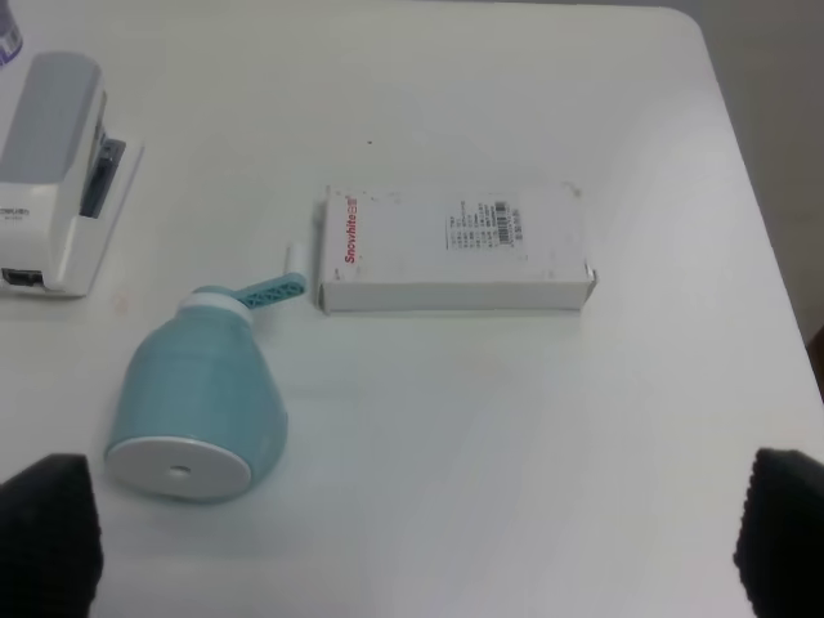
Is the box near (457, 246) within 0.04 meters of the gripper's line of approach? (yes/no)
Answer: no
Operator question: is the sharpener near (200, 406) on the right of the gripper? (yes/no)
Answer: no
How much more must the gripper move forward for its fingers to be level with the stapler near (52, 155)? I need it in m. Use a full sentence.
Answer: To be level with the stapler near (52, 155), the gripper must still advance 0.320 meters.
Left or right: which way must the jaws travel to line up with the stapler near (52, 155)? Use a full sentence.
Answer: Horizontally, the stapler near (52, 155) is offset from the gripper to the left.
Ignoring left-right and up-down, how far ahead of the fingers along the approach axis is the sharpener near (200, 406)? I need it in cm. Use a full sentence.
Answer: Looking down the gripper's axis, the fingertips are behind the sharpener near (200, 406) by 18.0 centimeters.
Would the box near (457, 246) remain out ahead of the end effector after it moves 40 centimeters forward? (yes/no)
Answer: no
